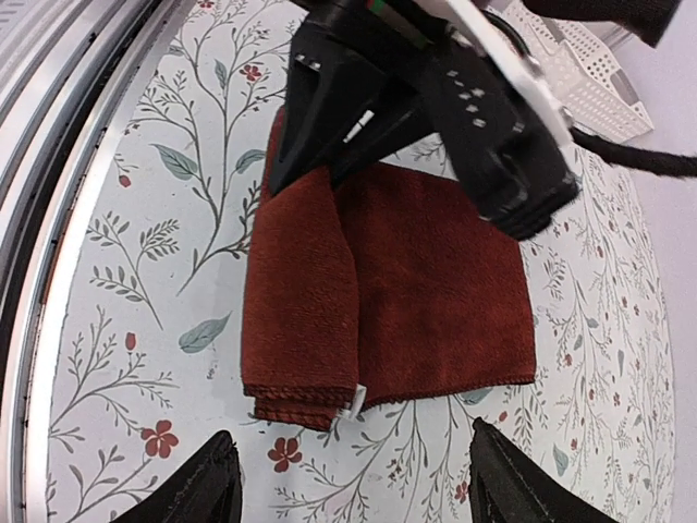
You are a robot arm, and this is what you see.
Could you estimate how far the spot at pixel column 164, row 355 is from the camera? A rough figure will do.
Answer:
around 16 cm
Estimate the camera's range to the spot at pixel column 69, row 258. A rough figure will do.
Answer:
around 15 cm
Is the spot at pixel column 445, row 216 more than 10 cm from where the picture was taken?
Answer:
yes
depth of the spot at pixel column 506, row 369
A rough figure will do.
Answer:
around 23 cm
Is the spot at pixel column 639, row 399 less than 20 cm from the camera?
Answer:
no
